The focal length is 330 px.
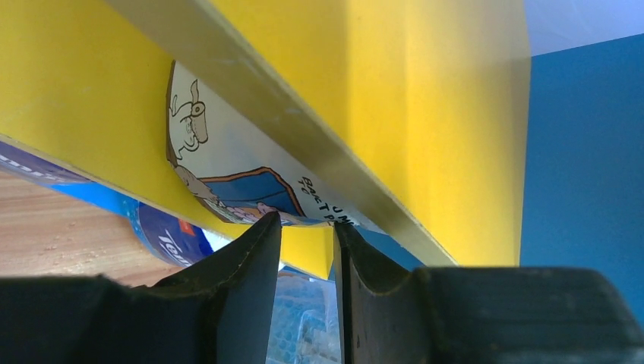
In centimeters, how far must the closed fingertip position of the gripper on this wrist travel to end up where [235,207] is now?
3.3

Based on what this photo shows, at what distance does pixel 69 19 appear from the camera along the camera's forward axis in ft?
0.427

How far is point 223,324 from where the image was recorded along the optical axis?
2.63 inches

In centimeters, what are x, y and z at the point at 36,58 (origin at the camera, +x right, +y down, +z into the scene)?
(-10.7, -4.6, 12.2)

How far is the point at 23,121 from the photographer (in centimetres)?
11.9

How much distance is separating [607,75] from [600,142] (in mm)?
50

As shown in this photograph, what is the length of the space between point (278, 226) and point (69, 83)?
0.102 metres

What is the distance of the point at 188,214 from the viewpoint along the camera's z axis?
170mm

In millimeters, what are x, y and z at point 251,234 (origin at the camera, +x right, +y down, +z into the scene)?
(-23, 19, 113)

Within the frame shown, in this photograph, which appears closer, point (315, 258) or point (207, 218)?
point (207, 218)

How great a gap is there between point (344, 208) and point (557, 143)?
19.3 centimetres

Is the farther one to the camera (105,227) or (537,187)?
(105,227)

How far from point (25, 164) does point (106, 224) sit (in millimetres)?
122

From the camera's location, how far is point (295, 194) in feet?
0.392

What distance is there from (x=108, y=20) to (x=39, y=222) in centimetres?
17.5

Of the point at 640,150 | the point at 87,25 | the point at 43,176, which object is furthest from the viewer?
the point at 640,150

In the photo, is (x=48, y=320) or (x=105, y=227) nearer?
(x=48, y=320)

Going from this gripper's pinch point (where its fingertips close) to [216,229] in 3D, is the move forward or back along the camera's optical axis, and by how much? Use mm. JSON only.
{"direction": "forward", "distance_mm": 35}

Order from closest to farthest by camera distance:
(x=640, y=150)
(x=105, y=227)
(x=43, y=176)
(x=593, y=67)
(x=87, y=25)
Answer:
(x=87, y=25) → (x=43, y=176) → (x=640, y=150) → (x=593, y=67) → (x=105, y=227)

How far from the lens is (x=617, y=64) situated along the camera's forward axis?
0.723ft

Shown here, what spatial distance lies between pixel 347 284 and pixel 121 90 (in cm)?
13.5

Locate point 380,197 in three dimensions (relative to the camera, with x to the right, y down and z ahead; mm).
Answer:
(12, 3, 63)

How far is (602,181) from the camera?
203mm

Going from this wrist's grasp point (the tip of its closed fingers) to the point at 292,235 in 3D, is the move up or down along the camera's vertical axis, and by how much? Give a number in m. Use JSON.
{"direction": "down", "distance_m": 0.022}

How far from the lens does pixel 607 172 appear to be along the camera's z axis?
203mm

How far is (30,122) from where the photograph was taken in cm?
12.1

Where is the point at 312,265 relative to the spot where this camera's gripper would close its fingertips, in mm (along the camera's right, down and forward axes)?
(1, 47, 102)
